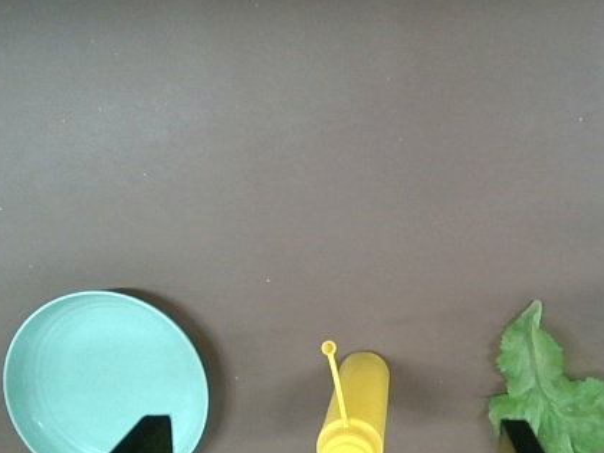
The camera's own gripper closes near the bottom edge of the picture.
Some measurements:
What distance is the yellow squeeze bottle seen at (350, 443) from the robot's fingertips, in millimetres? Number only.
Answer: 237
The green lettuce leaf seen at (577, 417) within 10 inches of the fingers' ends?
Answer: no
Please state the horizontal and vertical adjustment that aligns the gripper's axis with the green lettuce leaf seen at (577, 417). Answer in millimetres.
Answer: 200 to the right / 155 down
